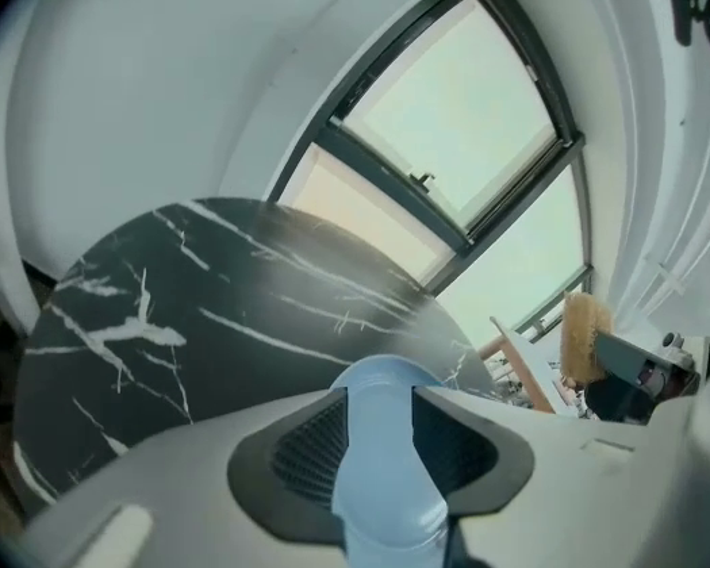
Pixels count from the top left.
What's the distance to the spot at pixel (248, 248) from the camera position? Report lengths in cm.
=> That's 29.0 centimetres.
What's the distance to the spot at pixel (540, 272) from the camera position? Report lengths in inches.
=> Roughly 49.6 inches from the viewpoint.
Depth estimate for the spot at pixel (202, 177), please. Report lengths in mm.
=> It's about 361 millimetres away.
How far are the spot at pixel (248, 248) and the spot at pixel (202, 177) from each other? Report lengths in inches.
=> Close to 9.7 inches.
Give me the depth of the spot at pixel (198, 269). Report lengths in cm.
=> I'd estimate 21.4 centimetres.
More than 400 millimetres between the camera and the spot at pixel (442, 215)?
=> yes
